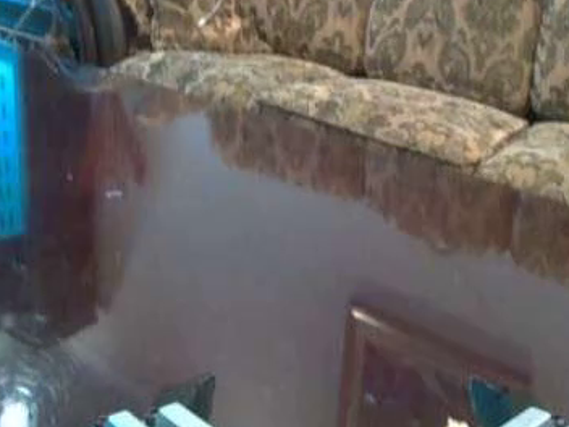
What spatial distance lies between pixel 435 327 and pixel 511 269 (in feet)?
0.439

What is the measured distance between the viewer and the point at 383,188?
0.582m

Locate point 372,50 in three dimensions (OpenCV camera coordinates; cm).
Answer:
(28.4, -39.1, 168.2)

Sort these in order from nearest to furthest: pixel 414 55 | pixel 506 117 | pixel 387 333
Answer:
pixel 387 333 < pixel 506 117 < pixel 414 55

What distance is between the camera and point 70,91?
33.49 inches

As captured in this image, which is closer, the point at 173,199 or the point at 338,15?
the point at 173,199

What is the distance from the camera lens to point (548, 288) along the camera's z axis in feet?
1.318

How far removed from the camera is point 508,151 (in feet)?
3.372

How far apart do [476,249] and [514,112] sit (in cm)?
113.3

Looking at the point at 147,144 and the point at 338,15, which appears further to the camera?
the point at 338,15

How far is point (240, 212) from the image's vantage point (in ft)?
1.543

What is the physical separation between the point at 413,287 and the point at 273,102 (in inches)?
34.81

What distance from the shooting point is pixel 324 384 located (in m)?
0.269

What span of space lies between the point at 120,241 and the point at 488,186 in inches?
17.45

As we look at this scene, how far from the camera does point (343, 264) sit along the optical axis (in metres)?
0.398

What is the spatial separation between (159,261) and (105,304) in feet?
0.202

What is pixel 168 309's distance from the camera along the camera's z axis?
0.316 meters

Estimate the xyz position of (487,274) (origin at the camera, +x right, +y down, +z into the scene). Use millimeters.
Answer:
(163, 36, 413)

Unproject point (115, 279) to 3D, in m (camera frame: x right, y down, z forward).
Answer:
(-0.108, 0.031, 0.342)

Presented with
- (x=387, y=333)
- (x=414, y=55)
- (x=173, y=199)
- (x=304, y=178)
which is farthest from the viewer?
(x=414, y=55)

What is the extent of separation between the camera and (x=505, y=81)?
1.460 meters

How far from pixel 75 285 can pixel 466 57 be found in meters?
1.413
